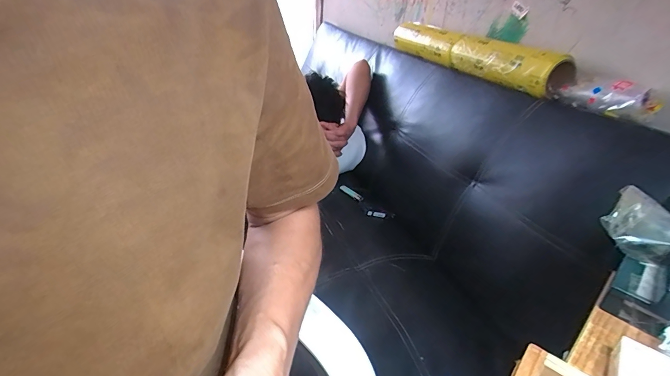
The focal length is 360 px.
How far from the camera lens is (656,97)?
62.1cm

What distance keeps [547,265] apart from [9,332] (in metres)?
0.77

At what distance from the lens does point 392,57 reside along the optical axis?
1.32 m

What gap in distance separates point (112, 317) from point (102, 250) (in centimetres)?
3.2

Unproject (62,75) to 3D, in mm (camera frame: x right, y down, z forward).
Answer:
(-104, -43, 137)

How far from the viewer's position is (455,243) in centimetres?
92.0

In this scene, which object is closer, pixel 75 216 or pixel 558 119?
pixel 75 216

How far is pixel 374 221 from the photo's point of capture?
105.3 cm

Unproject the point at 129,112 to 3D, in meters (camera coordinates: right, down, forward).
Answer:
(-0.089, -0.033, 0.155)

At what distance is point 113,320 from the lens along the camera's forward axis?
6.25 inches

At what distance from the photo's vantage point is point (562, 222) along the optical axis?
2.145ft

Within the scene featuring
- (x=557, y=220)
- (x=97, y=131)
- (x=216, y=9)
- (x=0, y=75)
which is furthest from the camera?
(x=557, y=220)

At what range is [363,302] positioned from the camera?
763 mm

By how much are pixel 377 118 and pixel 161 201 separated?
1163 mm

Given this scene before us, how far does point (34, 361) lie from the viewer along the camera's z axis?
0.14 meters

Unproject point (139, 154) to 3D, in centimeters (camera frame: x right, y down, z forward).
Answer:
(-8.7, -1.5, 16.0)

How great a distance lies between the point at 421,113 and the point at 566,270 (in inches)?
24.07

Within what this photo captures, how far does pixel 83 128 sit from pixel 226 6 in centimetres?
9.8

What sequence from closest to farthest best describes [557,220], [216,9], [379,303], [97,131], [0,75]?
1. [0,75]
2. [97,131]
3. [216,9]
4. [557,220]
5. [379,303]

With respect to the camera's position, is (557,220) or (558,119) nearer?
(557,220)

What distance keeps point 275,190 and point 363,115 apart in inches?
43.79

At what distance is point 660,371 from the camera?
0.791ft

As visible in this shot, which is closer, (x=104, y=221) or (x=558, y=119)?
(x=104, y=221)
